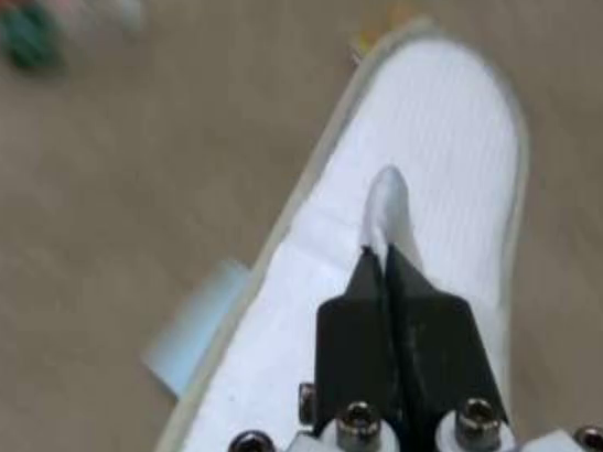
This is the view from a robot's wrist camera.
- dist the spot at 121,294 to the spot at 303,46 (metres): 0.282
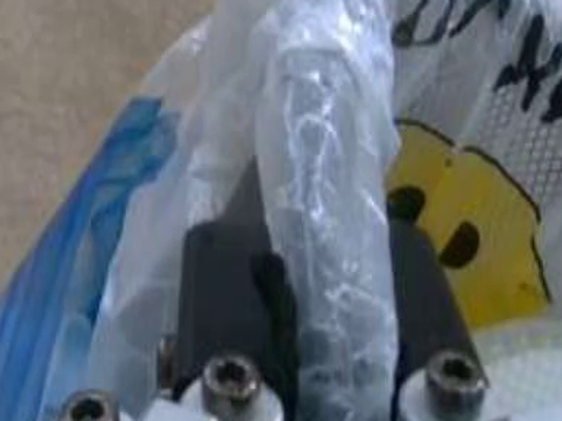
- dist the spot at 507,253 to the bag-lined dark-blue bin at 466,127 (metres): 0.039
